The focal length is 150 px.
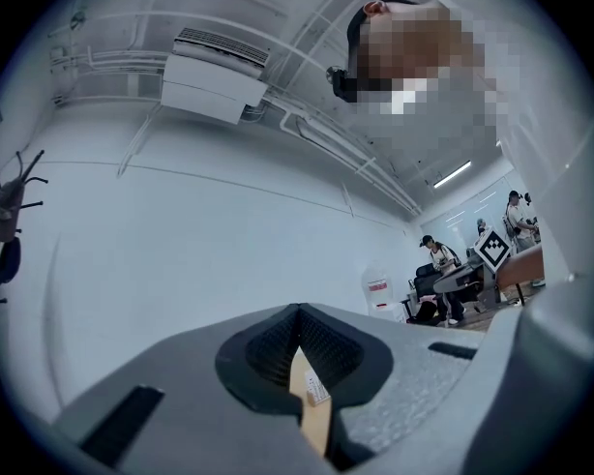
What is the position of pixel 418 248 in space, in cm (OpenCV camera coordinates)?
(399.0, 38.1, 400.3)

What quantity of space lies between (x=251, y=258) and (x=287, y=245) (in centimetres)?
34.8

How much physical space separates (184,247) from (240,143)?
130.8 centimetres

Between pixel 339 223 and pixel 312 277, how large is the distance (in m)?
0.86

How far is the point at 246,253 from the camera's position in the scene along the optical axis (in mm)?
1001

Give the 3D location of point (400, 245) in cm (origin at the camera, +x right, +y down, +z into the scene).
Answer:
(234.2, 19.1, 292.9)

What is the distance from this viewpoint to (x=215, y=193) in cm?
103.6

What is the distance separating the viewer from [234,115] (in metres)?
1.17

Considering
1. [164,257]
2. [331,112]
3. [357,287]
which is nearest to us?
[164,257]

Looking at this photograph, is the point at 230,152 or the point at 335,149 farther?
the point at 335,149

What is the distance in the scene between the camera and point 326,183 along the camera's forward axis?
2.07 m

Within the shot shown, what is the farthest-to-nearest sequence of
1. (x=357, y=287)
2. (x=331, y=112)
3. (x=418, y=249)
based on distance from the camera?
(x=418, y=249) → (x=331, y=112) → (x=357, y=287)

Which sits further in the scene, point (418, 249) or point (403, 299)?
point (418, 249)

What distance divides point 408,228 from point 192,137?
5.69 meters

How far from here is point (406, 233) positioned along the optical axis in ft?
12.27

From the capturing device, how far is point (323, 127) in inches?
54.35

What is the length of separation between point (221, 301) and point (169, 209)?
70.3cm

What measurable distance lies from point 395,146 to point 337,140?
2.56 metres

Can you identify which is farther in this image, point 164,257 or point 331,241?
point 331,241

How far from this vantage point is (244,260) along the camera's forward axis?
38.28 inches

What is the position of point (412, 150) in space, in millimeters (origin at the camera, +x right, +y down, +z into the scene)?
(3130, -2329, 2954)

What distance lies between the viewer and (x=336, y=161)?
108.10 inches

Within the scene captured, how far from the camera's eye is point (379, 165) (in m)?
2.23
